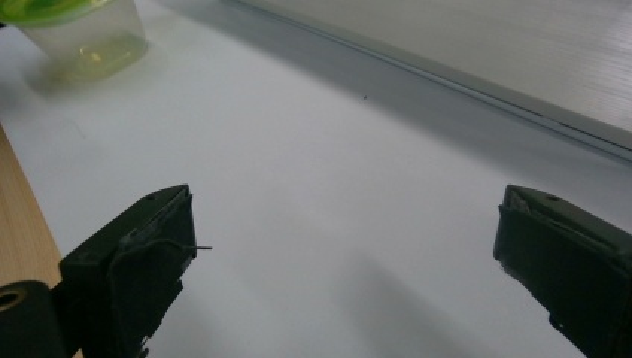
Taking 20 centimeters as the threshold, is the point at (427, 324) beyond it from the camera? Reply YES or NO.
NO
